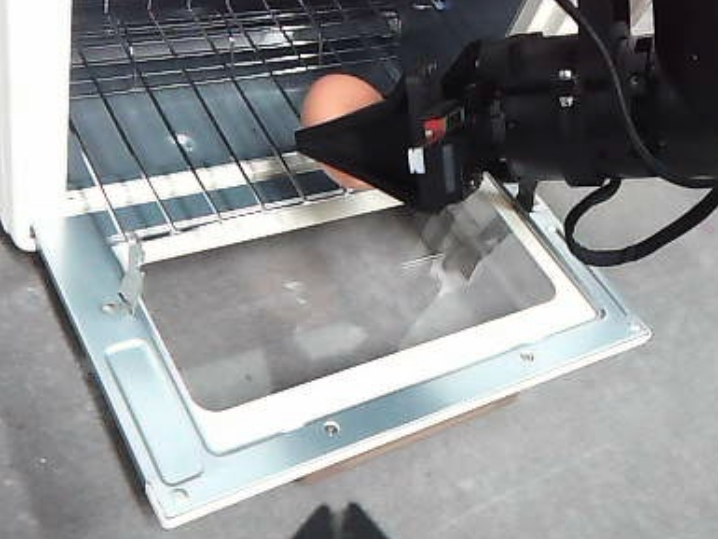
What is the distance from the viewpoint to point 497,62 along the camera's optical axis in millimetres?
388

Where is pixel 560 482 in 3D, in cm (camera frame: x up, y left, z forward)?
(-11.4, -10.8, 45.1)

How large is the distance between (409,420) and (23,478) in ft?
0.569

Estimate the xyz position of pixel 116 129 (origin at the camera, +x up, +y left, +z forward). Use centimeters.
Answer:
(7.9, 13.7, 48.1)

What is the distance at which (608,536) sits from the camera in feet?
1.436

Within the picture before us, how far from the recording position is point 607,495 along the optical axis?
45.4 centimetres

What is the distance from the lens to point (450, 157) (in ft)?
1.343

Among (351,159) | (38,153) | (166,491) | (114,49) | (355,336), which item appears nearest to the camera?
(166,491)

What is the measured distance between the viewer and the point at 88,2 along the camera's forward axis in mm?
549

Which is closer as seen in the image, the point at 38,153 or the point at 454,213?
the point at 38,153

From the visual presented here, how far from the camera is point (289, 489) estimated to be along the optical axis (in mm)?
400

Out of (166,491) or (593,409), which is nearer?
(166,491)

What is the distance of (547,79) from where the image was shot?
1.220ft

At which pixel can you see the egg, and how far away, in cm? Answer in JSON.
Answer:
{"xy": [338, 101], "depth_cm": 45.2}

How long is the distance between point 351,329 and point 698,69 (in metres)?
0.227

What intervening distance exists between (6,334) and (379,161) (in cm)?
20.2

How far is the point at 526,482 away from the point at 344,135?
0.205 metres

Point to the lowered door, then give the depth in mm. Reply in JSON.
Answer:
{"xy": [345, 323], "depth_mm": 475}

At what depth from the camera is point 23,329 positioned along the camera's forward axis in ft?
1.347
